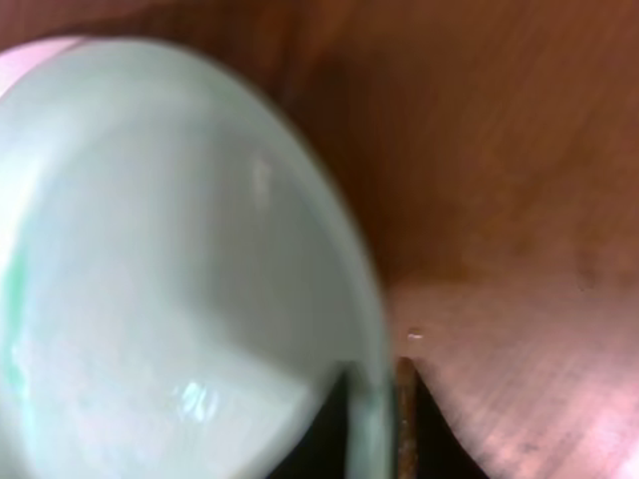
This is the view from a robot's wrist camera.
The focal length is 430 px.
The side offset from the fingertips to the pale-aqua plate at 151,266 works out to 8.2 cm to the left.
